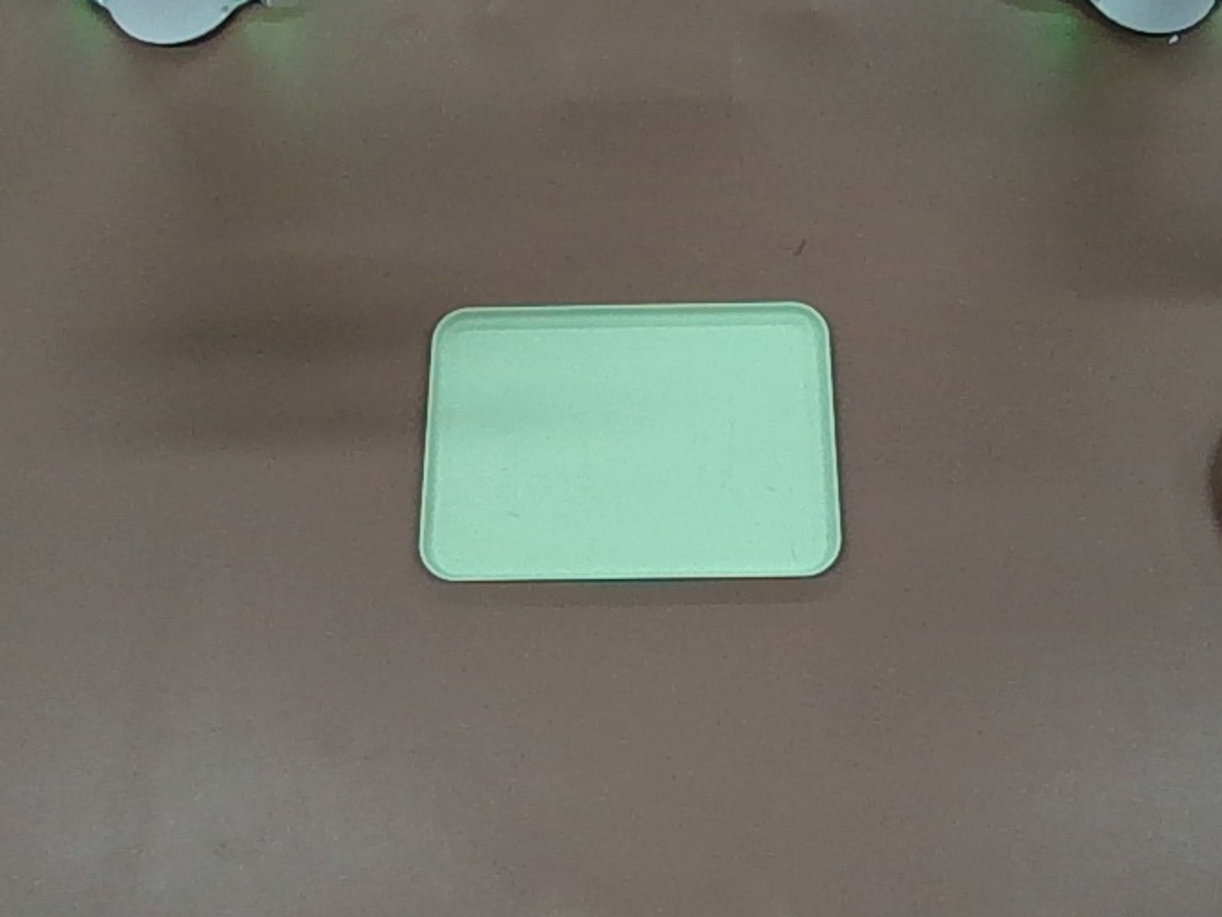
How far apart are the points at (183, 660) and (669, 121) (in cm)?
70.4
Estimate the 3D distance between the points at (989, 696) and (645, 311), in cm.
47.5
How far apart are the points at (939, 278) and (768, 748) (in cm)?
48.4
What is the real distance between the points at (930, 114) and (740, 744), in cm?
67.0
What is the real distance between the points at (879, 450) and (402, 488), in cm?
44.7
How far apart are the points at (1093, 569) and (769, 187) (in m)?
0.48
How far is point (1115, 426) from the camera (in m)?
1.13
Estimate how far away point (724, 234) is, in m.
1.21
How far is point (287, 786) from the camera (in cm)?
103.1
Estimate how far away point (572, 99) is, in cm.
126.0
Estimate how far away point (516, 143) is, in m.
1.25
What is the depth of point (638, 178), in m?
1.24
